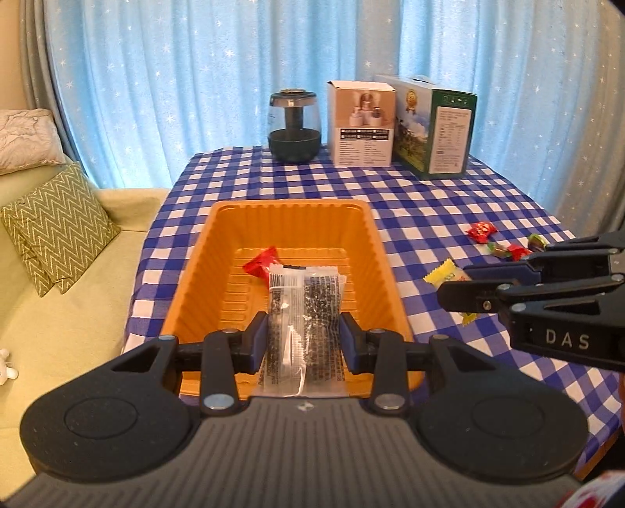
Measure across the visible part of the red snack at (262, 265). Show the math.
Real span ≈ 4.4 cm
Edges: (255, 276), (276, 248)
Span in the image = √((276 - 255)² + (276 - 248)²) = 35 px
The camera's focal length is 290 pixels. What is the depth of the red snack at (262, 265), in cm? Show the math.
Depth = focal length · real span / span in the image = 290 · 4.4 / 35 = 36.5 cm
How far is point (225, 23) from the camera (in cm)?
67.3
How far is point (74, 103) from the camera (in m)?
0.826
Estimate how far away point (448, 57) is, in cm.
64.0
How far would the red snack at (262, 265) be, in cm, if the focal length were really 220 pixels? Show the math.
Depth = focal length · real span / span in the image = 220 · 4.4 / 35 = 27.7 cm
